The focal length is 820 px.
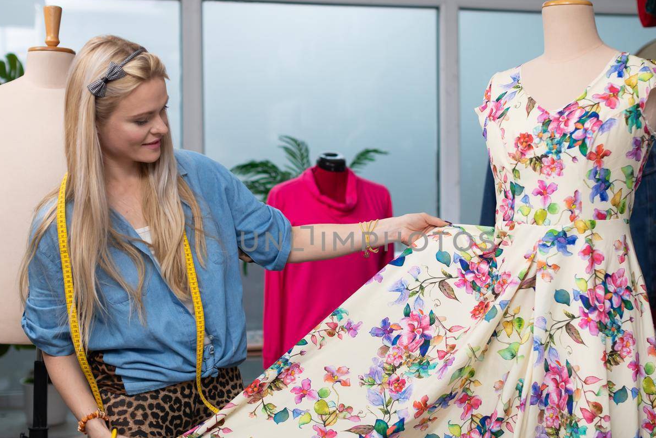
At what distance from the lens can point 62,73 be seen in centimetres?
233

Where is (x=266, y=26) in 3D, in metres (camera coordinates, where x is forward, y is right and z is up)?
(4.30, -0.32, 0.99)

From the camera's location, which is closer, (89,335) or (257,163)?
(89,335)

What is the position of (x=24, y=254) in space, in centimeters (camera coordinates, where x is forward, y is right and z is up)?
(219, -80, -9)

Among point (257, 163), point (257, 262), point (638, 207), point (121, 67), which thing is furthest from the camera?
point (257, 163)

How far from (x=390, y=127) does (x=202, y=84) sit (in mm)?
1011

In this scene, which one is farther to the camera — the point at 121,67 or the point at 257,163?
the point at 257,163

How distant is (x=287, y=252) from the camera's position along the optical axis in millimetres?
2060

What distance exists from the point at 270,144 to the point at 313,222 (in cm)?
125

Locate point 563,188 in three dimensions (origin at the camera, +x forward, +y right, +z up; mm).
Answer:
(1861, 538, 71)

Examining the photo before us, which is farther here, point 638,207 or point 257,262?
point 638,207

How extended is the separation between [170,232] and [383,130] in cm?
274

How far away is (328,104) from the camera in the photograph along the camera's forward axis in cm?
436

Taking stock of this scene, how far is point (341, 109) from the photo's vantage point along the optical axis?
4376 mm

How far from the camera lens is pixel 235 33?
14.0ft

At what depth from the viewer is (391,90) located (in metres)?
4.42

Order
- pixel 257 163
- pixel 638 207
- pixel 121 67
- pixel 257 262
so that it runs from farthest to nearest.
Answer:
pixel 257 163 → pixel 638 207 → pixel 257 262 → pixel 121 67

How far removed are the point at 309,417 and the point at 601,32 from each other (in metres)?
3.53

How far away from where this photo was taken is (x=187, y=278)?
71.3 inches

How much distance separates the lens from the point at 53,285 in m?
1.77

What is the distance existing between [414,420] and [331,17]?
301 centimetres

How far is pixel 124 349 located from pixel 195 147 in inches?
99.3

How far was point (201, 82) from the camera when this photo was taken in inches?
166
